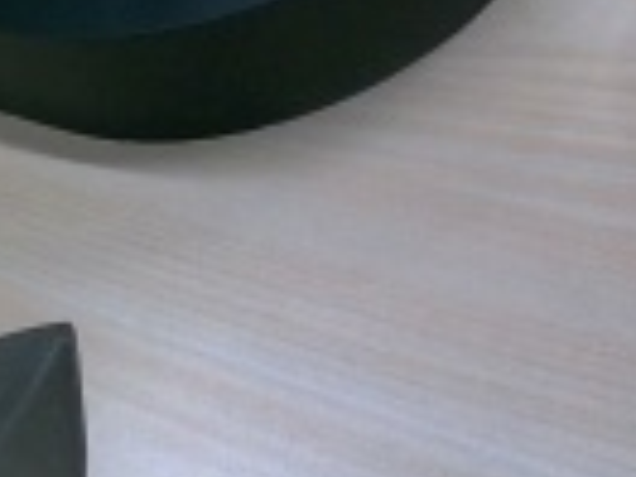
Estimate depth: the point at x=334, y=204. [cm]
20.0
How far away does the point at x=315, y=16 sit from the point where this was shot, in cm?
20.0
Depth of the point at x=464, y=305 from the viewer, in cm?
17.7
How far do you reckon the point at x=522, y=267 is from the point at x=464, y=305, in cm?
1.2
